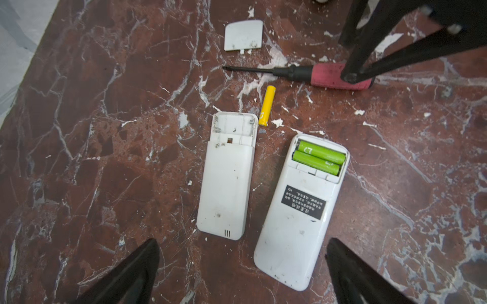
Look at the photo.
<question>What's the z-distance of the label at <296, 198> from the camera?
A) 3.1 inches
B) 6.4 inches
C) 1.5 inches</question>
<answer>B</answer>
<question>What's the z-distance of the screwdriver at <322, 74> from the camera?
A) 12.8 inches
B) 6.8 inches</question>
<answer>B</answer>
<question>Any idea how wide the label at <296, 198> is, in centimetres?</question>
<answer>1.7 centimetres</answer>
